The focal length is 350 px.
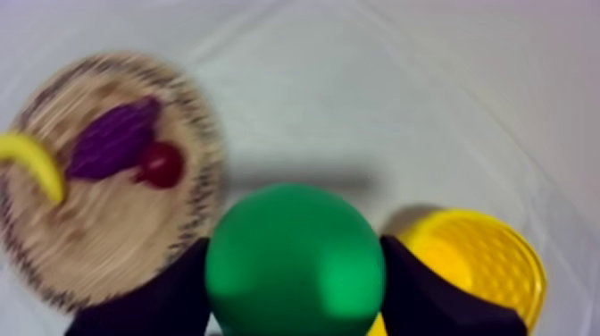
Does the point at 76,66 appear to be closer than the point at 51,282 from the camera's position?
No

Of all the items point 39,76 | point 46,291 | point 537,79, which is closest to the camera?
point 46,291

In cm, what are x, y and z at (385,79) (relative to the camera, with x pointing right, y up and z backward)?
(9.0, 10.9, -40.2)

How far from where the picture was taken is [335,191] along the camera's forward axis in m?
0.365

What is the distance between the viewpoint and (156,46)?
1.209ft

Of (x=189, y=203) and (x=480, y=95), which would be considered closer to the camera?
(x=189, y=203)

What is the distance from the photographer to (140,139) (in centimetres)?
30.7

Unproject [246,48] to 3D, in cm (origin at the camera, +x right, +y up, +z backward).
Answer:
(-7.4, 14.1, -38.4)

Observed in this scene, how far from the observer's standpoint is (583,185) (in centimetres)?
41.5

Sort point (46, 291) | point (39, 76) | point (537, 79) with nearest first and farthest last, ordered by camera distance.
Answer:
point (46, 291) < point (39, 76) < point (537, 79)

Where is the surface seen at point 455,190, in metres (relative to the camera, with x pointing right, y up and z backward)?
(0.172, -0.025, -0.385)

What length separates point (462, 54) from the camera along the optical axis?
0.430m

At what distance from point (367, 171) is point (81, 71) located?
14.31 inches

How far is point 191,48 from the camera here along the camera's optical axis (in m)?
0.374

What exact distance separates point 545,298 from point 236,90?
484mm

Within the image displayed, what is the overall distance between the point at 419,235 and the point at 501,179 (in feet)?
0.711

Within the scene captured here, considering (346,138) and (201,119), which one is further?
(346,138)

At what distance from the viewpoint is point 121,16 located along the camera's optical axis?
0.370m

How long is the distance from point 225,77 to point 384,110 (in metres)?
0.186

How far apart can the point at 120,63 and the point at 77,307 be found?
11.08 inches

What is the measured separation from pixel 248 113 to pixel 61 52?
0.275m

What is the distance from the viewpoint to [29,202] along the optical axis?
0.306 meters

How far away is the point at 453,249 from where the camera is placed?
0.361 meters
